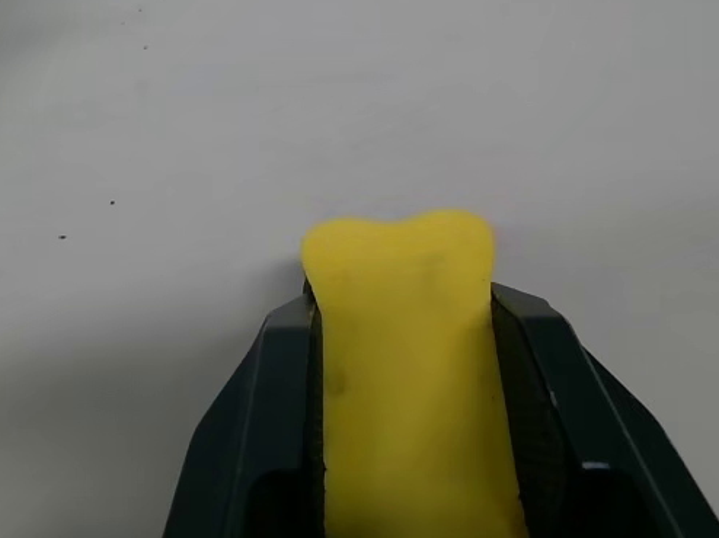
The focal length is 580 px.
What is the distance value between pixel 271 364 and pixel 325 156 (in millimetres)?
85

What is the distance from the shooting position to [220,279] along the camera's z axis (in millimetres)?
124

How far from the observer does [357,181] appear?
0.139 metres

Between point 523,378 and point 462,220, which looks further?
point 462,220

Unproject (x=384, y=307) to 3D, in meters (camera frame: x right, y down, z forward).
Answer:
(0.004, 0.006, 0.094)

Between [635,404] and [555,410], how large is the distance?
0.010 m

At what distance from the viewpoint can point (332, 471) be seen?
0.264 ft

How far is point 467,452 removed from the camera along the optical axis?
0.081m

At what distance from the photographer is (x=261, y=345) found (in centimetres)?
7.4

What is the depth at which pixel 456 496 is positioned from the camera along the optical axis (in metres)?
0.078

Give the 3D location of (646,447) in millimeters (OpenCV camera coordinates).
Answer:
(32, 20, 65)

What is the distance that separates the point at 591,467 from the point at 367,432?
3.2 cm

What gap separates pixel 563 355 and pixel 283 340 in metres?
0.035

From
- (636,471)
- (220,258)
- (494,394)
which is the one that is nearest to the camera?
(636,471)

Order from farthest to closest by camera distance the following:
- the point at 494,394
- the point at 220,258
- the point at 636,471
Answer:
the point at 220,258 > the point at 494,394 > the point at 636,471

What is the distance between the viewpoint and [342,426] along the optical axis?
0.276 ft

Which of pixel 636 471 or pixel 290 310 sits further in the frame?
pixel 290 310

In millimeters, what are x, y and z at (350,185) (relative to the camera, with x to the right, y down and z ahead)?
(-2, -20, 138)

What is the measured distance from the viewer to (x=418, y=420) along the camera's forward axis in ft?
0.276

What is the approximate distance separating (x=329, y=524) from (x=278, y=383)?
0.023 meters

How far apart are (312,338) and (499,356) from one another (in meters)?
0.029

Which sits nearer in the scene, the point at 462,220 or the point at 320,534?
the point at 320,534

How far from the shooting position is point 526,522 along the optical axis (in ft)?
0.244
